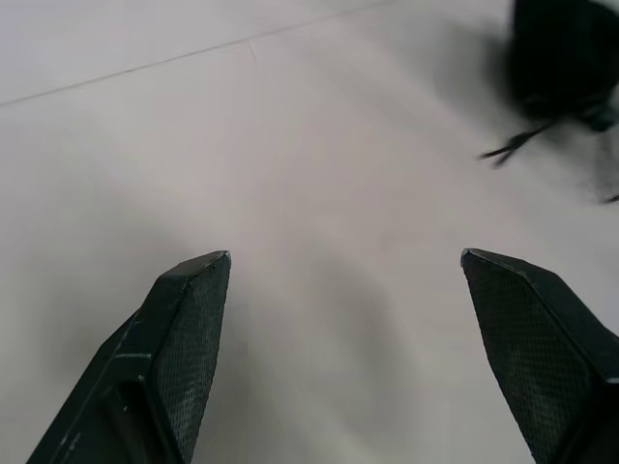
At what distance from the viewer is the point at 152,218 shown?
14.2 cm

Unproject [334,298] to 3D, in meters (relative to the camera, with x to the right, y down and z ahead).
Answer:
(0.009, 0.024, 0.140)

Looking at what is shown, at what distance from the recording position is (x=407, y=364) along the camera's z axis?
0.426 ft

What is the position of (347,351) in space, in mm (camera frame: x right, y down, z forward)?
(13, 40, 131)

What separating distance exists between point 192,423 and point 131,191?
0.10m

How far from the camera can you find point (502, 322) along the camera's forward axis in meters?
0.08

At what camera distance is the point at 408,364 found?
130 millimetres

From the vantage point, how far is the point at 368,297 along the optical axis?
5.63 inches

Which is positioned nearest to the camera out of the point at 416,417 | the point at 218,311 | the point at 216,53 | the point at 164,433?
the point at 164,433

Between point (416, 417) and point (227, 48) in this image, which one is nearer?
point (416, 417)

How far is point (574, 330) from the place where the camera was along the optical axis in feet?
0.20

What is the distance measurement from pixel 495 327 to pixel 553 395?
0.02 metres

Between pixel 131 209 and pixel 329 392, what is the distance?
9.7 centimetres

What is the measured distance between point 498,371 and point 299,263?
0.262 feet

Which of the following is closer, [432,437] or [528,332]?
[528,332]

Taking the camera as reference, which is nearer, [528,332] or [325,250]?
[528,332]

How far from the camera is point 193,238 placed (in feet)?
0.46

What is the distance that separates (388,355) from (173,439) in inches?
3.37

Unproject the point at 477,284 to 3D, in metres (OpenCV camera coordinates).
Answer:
(0.041, 0.013, 0.093)

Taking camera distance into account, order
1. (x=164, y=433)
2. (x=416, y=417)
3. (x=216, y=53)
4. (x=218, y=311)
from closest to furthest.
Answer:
(x=164, y=433) → (x=218, y=311) → (x=416, y=417) → (x=216, y=53)

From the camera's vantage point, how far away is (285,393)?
11.8 cm

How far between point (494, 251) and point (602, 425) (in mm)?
115

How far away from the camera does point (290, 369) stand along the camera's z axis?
122 millimetres
